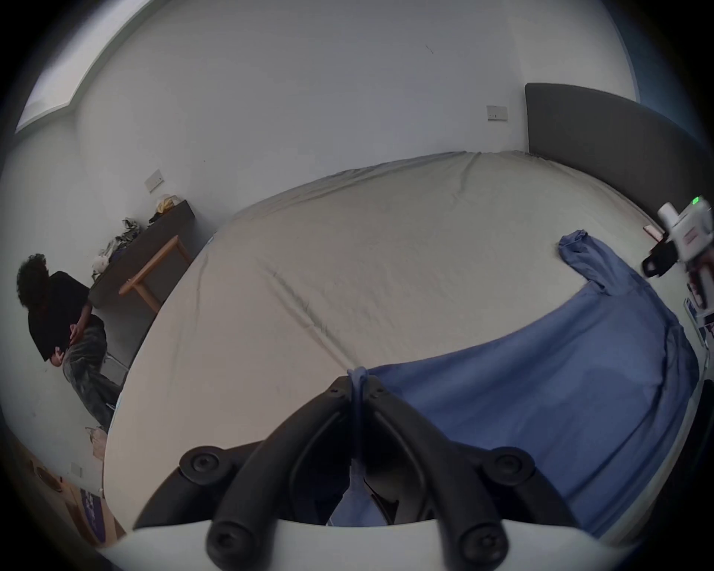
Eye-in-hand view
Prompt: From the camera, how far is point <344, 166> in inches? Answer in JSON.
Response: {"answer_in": 40.3}

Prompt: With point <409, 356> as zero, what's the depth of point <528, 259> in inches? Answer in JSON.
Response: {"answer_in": 2.2}

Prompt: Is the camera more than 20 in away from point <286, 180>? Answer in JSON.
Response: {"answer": true}

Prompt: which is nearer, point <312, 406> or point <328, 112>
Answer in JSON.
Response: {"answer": "point <312, 406>"}

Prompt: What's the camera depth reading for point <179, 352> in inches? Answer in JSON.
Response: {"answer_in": 13.7}

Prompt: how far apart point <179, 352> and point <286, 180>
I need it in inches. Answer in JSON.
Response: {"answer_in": 39.9}

